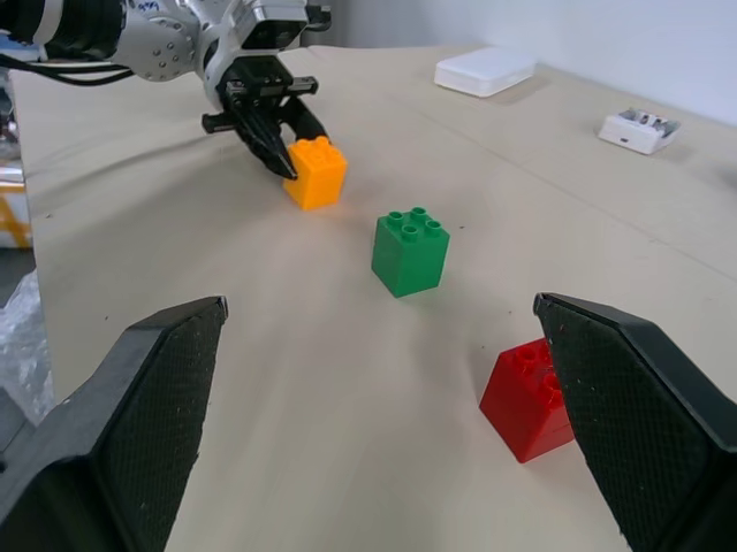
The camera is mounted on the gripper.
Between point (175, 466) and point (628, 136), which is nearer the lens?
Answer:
Point (175, 466).
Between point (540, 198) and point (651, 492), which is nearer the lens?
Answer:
Point (651, 492).
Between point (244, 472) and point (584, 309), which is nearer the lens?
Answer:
Point (584, 309).
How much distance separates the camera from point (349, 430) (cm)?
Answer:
19.9cm.
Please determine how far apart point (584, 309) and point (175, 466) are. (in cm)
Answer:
7.7cm.
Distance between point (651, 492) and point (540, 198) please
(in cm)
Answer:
36.3cm.
